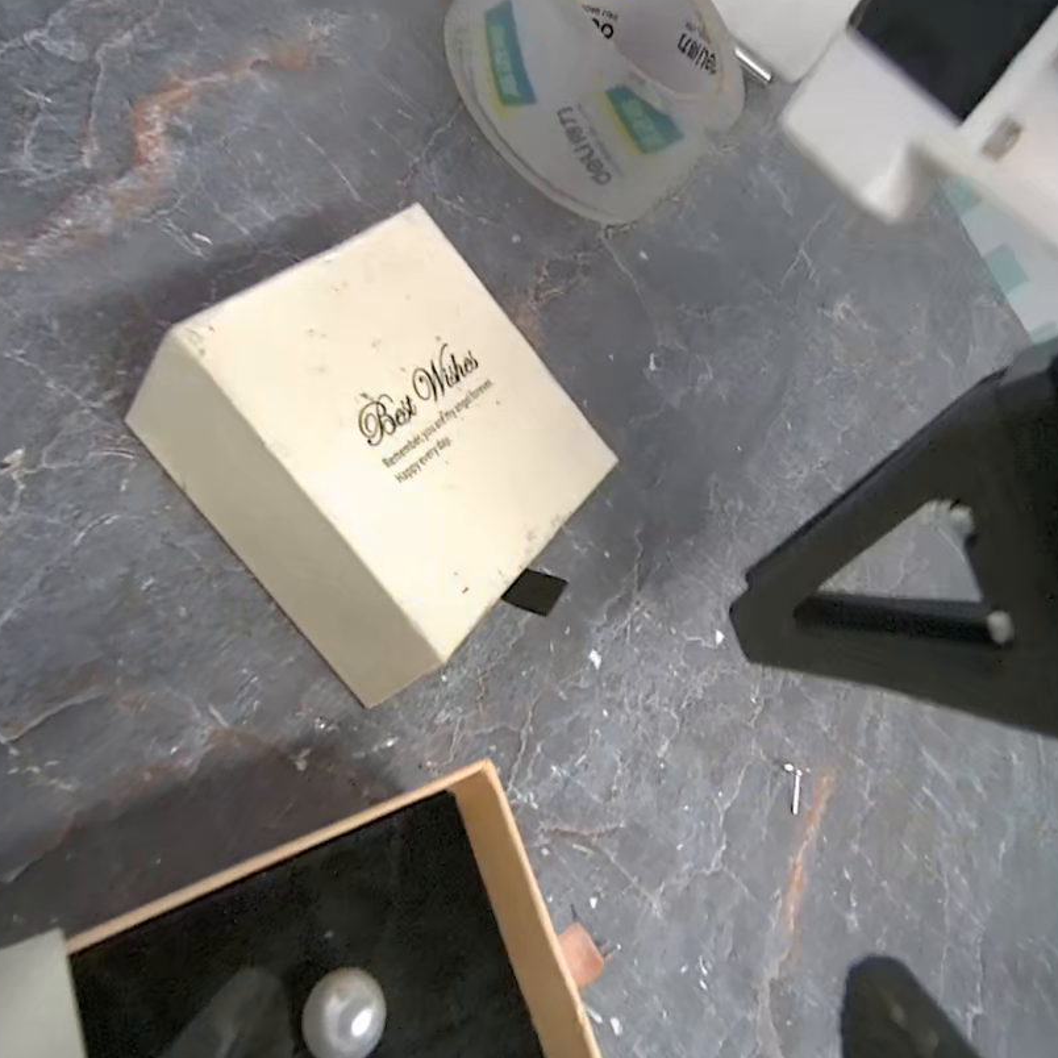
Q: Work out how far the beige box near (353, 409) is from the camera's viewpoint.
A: 0.183 meters
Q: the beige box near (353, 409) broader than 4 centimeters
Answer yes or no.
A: yes
